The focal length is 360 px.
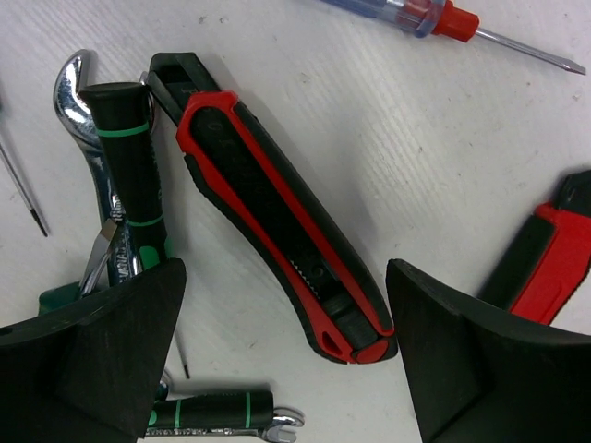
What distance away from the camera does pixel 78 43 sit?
0.12m

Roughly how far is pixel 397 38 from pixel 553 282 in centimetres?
12.6

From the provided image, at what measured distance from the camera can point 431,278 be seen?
11.6 cm

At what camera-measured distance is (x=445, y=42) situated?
5.20 inches

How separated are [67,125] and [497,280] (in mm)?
193

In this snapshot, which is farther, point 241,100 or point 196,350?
point 196,350

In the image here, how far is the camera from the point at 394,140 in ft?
0.48

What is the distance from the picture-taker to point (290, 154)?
0.14m

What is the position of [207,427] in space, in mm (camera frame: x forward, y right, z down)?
(184, -47, 104)

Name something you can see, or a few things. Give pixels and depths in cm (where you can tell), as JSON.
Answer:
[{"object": "blue-and-red screwdriver", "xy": [406, 14]}, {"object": "red-and-black utility knife", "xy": [278, 198], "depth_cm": 13.6}]

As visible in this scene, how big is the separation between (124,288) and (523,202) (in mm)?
166

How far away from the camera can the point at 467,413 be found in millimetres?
78

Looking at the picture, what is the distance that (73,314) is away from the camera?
88 millimetres

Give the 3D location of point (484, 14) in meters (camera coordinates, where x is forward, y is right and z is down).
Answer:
(0.129, 0.068, -0.077)

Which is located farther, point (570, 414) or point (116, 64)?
point (116, 64)

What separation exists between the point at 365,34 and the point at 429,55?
2.6 centimetres

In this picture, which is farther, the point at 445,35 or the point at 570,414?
the point at 445,35

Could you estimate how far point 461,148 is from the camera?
0.15m
